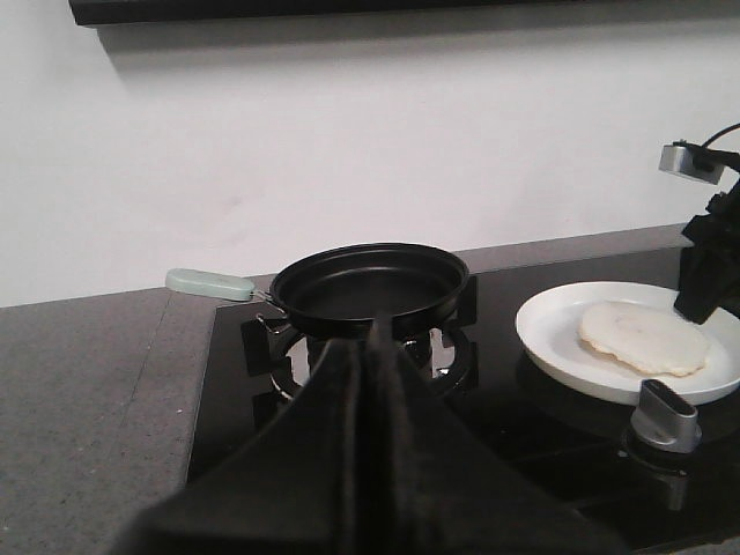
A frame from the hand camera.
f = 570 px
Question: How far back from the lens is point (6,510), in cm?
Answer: 37.0

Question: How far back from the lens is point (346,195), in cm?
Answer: 74.2

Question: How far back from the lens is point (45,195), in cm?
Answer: 66.9

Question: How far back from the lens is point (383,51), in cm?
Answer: 68.5

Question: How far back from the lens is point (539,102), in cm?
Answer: 74.4

